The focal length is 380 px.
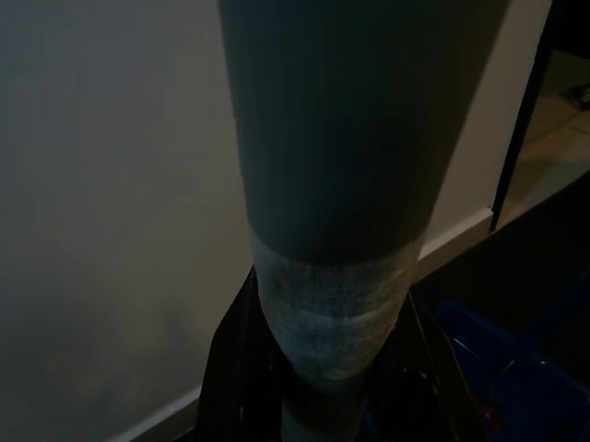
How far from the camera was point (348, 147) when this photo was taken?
4.7cm

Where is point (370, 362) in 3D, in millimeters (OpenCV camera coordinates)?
(13, 25, 66)

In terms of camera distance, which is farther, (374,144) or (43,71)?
(43,71)

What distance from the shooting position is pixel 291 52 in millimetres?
43

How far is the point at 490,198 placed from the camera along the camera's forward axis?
0.760 m

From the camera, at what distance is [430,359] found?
64 millimetres

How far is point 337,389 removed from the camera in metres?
0.067

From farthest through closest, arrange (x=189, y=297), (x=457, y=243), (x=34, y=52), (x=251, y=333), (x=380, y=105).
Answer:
(x=457, y=243) > (x=189, y=297) > (x=34, y=52) > (x=251, y=333) > (x=380, y=105)

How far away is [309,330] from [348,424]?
3.6cm

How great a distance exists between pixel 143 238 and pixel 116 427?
0.338m

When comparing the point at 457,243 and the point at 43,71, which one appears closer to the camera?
the point at 43,71

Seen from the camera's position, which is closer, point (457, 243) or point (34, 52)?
point (34, 52)

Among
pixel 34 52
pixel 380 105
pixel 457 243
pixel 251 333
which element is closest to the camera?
pixel 380 105

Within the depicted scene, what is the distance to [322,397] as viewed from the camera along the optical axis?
0.225ft

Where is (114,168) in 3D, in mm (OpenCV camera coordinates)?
(-150, -43, 311)

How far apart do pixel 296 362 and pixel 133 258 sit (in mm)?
349

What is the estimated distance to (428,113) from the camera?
0.045m

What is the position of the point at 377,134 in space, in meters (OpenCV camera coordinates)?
(0.010, -0.010, 0.046)

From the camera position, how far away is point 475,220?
0.756 metres

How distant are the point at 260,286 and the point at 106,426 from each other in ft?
1.924

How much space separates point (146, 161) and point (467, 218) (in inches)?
25.63

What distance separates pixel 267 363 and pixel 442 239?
0.748m

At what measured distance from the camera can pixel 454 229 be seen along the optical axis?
751 millimetres
